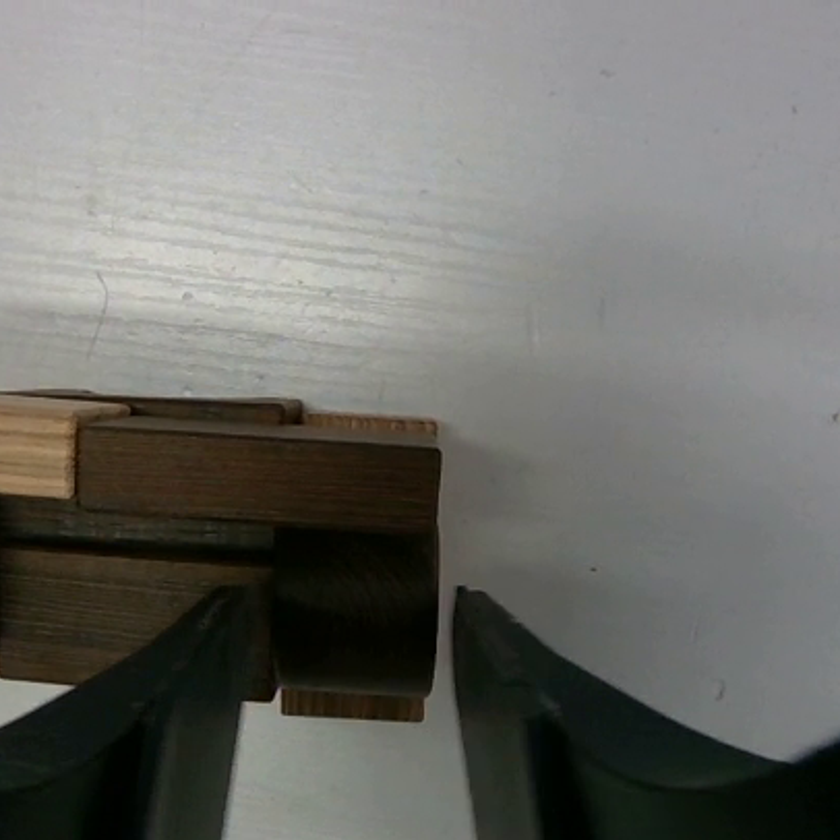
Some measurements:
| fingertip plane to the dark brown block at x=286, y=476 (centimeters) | 0.6 |
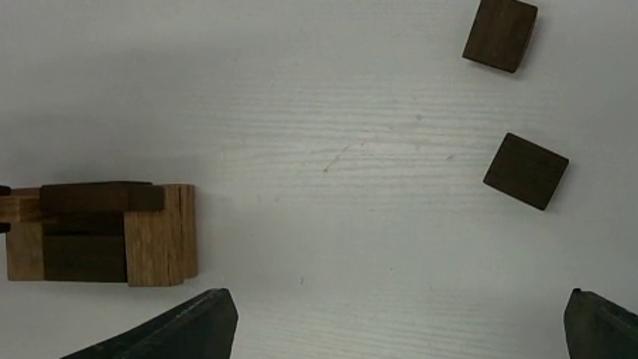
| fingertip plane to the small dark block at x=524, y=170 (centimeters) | 12.8 |
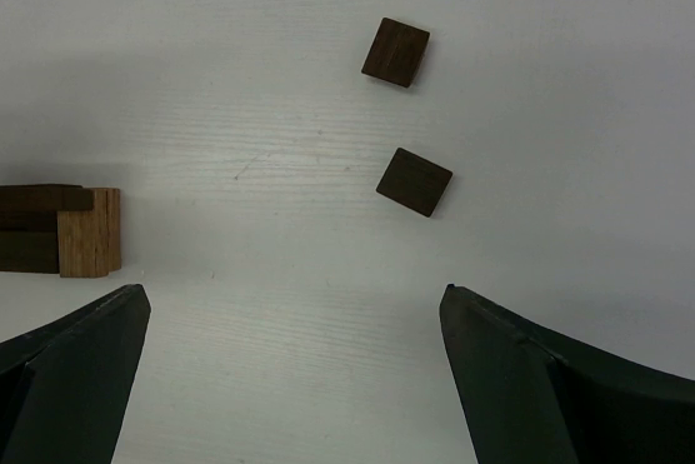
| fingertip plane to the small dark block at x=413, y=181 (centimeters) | 12.6 |
